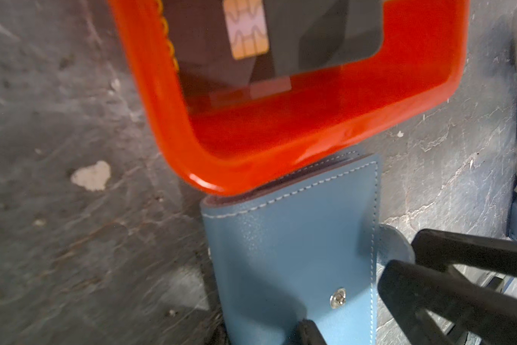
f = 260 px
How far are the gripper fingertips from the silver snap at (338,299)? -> That's about 0.035 m.
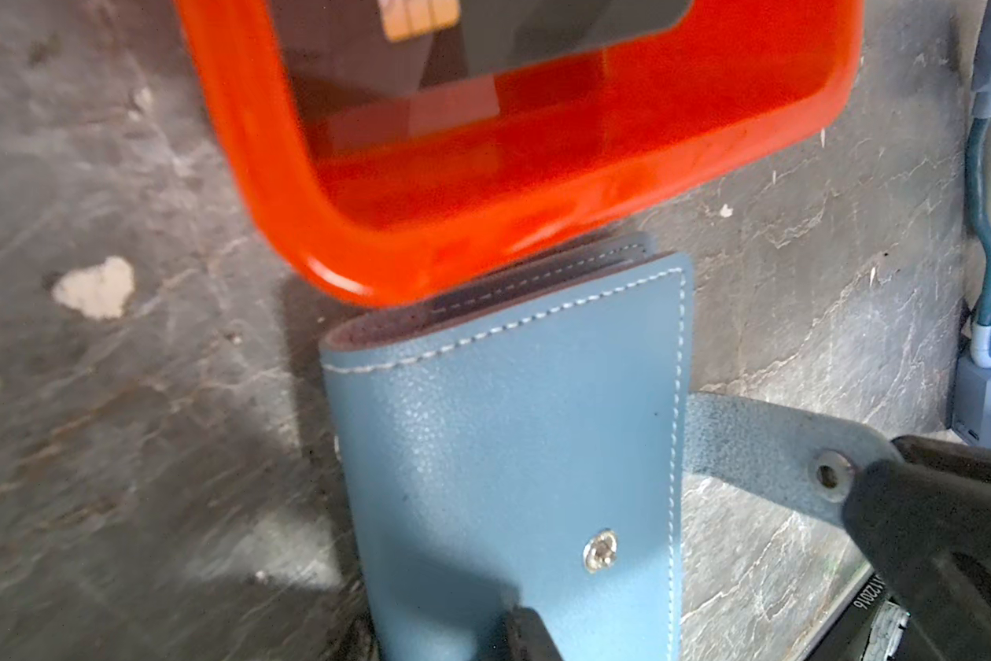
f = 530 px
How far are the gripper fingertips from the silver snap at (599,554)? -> That's about 0.036 m.
